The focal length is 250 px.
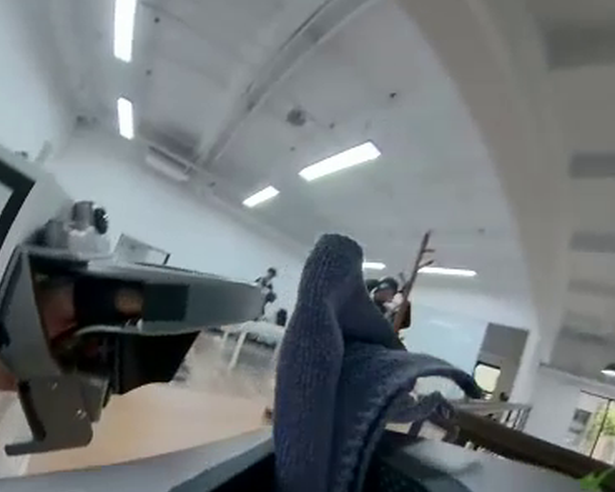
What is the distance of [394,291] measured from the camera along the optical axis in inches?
94.17

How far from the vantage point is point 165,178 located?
5.428 metres

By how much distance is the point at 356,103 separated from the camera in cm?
301.1

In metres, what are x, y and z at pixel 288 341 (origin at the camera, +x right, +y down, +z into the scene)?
(-0.006, 0.030, 0.075)

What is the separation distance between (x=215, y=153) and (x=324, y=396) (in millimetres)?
5477

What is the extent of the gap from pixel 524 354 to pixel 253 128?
6.193 metres

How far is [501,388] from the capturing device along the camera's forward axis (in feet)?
11.580

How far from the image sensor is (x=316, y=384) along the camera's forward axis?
6.6 centimetres

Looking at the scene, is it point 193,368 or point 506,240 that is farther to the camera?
point 506,240

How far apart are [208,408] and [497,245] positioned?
5231 millimetres

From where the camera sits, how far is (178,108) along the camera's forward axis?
3.897m

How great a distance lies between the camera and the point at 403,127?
3040mm

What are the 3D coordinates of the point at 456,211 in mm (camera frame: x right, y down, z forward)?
(2492, -659, 3966)

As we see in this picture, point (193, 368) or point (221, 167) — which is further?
point (221, 167)

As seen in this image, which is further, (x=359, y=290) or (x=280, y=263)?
(x=280, y=263)

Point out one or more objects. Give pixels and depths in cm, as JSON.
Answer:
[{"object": "cloth", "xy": [329, 414], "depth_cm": 6.3}]

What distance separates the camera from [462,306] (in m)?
4.637

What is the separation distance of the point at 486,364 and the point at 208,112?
21.945ft
